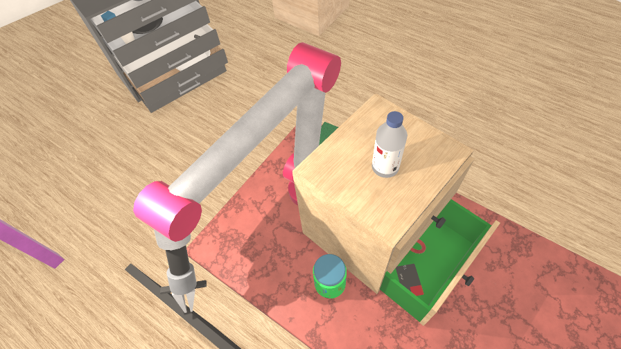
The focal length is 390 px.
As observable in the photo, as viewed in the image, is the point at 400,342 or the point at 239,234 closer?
the point at 400,342

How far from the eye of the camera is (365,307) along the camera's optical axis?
1.03 metres

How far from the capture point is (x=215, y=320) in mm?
1643

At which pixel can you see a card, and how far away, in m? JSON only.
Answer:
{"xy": [409, 278], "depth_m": 1.054}

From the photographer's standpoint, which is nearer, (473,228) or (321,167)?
(321,167)

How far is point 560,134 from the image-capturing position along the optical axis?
205.0 centimetres

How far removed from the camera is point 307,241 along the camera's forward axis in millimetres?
1139

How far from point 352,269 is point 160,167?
139.8 cm

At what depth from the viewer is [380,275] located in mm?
925

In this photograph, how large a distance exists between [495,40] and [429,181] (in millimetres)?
2041

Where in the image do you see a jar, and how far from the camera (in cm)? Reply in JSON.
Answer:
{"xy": [329, 275], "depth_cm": 95.7}

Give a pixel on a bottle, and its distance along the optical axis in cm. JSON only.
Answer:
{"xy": [389, 146], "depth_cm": 75.3}

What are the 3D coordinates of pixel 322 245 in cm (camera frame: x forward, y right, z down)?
(109.6, 3.4, 19.9)

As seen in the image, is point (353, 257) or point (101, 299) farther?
point (101, 299)

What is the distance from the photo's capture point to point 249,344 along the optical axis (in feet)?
5.21

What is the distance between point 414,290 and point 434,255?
0.12 m

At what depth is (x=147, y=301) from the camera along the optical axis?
1701 millimetres

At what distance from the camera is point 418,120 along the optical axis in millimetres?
929

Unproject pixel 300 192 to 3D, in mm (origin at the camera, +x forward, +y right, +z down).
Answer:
(921, -24, 42)

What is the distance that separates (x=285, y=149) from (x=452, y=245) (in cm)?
60.3
